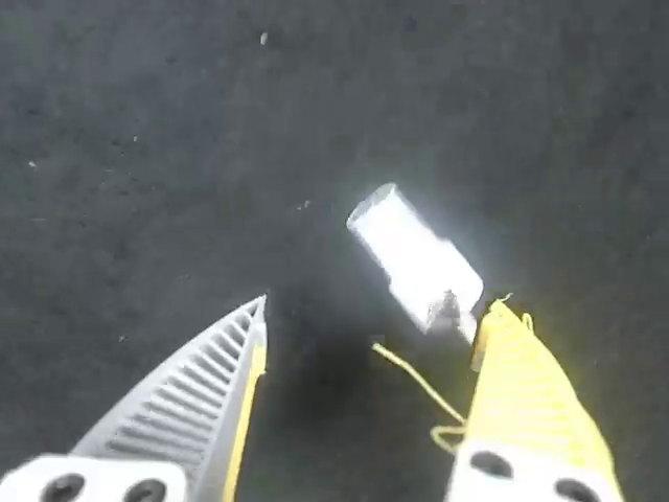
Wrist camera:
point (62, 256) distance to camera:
13.4 cm
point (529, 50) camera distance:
13.2 cm
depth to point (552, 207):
14.7 cm
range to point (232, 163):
13.2 cm
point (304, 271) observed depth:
14.3 cm
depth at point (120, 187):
13.0 cm
